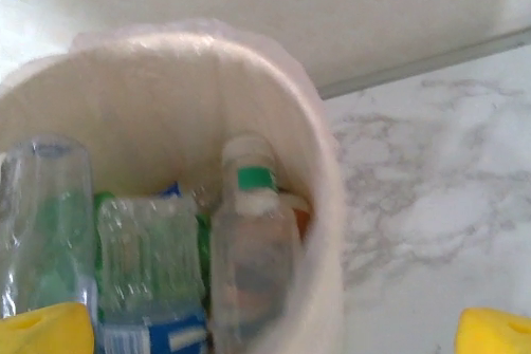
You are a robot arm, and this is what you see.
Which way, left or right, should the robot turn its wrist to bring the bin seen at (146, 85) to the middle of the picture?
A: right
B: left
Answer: B
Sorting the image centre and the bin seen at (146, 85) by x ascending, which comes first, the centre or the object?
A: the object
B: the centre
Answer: A
